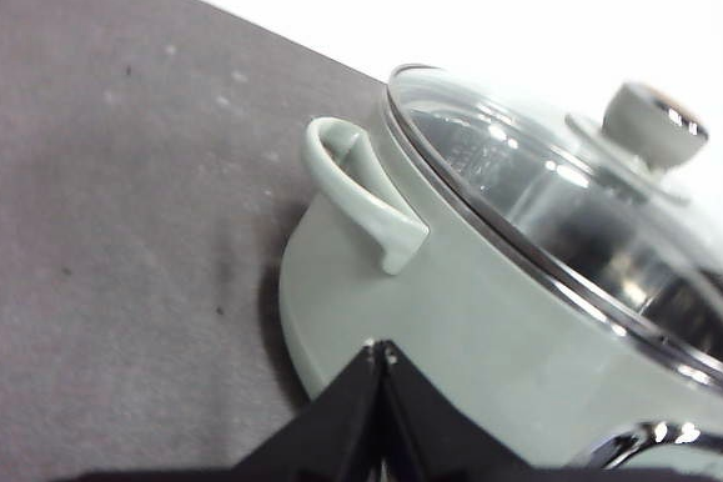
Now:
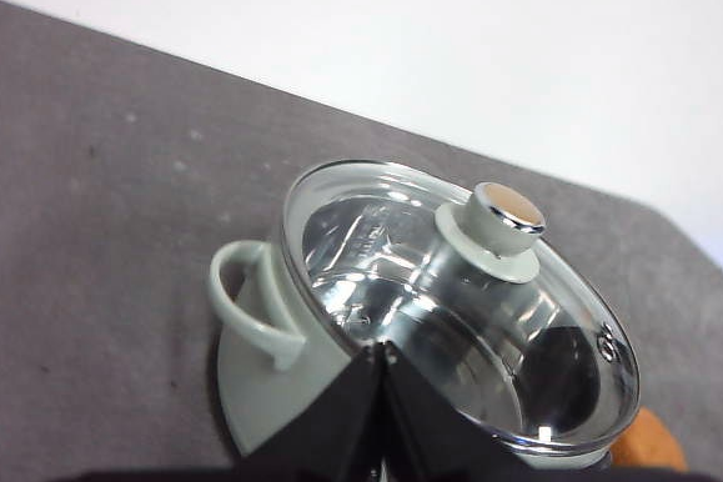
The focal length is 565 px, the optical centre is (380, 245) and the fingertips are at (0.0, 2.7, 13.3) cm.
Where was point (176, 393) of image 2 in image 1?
[223, 322]
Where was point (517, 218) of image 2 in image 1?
[680, 115]
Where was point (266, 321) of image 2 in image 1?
[378, 198]
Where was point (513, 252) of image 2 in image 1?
[670, 163]
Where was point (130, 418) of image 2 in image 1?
[169, 340]
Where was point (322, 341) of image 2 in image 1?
[454, 229]
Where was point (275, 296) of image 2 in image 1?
[383, 178]
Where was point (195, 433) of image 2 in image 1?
[245, 369]
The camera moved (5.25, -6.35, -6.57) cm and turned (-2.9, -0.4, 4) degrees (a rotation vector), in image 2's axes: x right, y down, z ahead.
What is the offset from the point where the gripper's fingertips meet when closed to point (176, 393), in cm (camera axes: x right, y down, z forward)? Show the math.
Match in image 1: (223, 322)
Lens distortion: small
Corrected for the turn = (223, 322) rotated by (2.9, 0.4, -4) degrees = (233, 303)
Shift in y = 303 - 393 = -90 px
Pixels from centre = 303 - 245 = 58 px
Depth = (focal length · move down - pixels from centre · move ahead) / shift = (565 · (-6.35) - 58 · (-6.57)) / (-90) = (-3587.75 - (-381.06)) / (-90) = -3206.69 / (-90) = 35.6 cm
Right of the camera = (x - centre x) · depth / focal length = (176 - 380) · 35.6 / 565 = -12.9 cm
Down from the camera = (y - centre y) · depth / focal length = (393 - 245) · 35.6 / 565 = 9.3 cm
From the fingertips = (right, down, depth) - fingertips = (-12.9, 9.3, 35.6) - (0.0, 2.7, 13.3) = (-12.9, 6.6, 22.3) cm
Would closing now pinch that exact spot? no
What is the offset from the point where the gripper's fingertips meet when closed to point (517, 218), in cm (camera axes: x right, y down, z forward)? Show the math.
Match in image 1: (680, 115)
Lens distortion: small
Corrected for the turn = (680, 115) rotated by (2.9, 0.4, -4) degrees = (678, 63)
Shift in x = 678 - 517 = 161 px
Pixels from centre = 678 - 380 = 298 px
Depth = (focal length · move right - pixels from centre · move ahead) / shift = (565 · 5.25 - 298 · (-6.57)) / 161 = (2966.25 - (-1957.86)) / 161 = 4924.11 / 161 = 30.6 cm
Right of the camera = (x - centre x) · depth / focal length = (517 - 380) · 30.6 / 565 = 7.4 cm
Down from the camera = (y - centre y) · depth / focal length = (218 - 245) · 30.6 / 565 = -1.5 cm
From the fingertips = (right, down, depth) - fingertips = (7.4, -1.5, 30.6) - (0.0, 2.7, 13.3) = (7.4, -4.2, 17.3) cm
Would closing now pinch that exact spot? no
